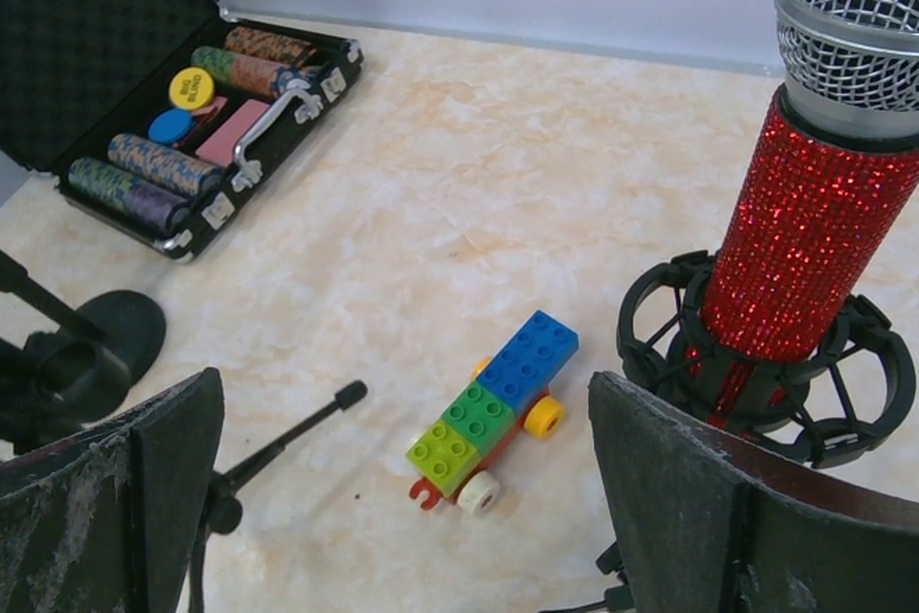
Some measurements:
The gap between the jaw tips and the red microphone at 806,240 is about 0.115 m.
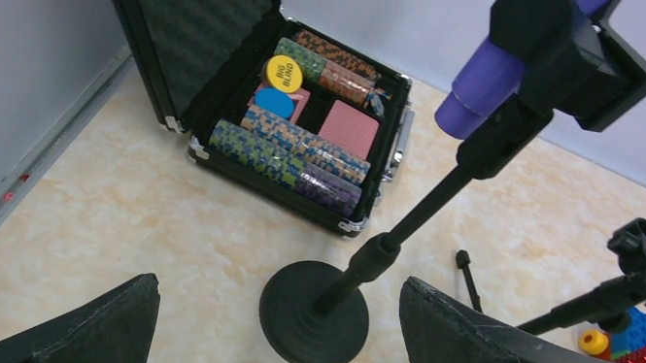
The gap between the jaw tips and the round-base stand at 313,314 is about 0.255 m.
